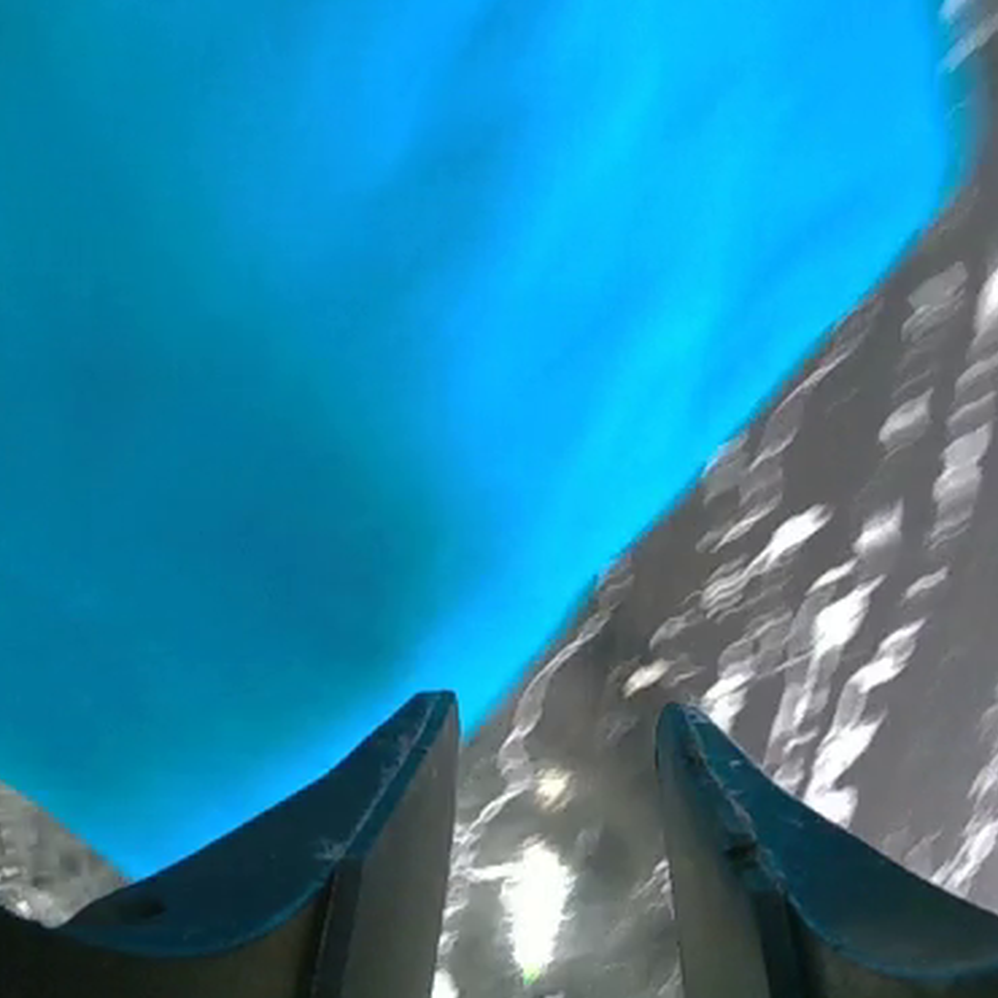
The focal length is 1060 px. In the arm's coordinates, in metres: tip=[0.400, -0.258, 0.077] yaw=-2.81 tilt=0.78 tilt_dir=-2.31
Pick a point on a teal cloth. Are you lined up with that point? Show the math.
Teal cloth: at (222, 319)
Where the gripper would land if lowered vertically: (357, 575)
Gap right in the picture: about -0.017 m
Gap up in the picture: about 0.048 m
Picture right, in the arm's axes = (cos(yaw), sin(yaw)) = (cos(-2.81), sin(-2.81)) = (-0.946, -0.326)
Picture up, in the arm's axes = (-sin(yaw), cos(yaw)) = (0.326, -0.946)
Move = gap right * picture right + gap up * picture up = -0.017 * (-0.946, -0.326) + 0.048 * (0.326, -0.946) = (0.032, -0.040) m
Target = tip + move = (0.400, -0.258) + (0.032, -0.040) = (0.432, -0.298) m
Distance to move = sqrt(0.032^2 + (-0.040)^2) = 0.051 m
Lined up (within 0.02 m)? 0.051 >= 0.02, so no
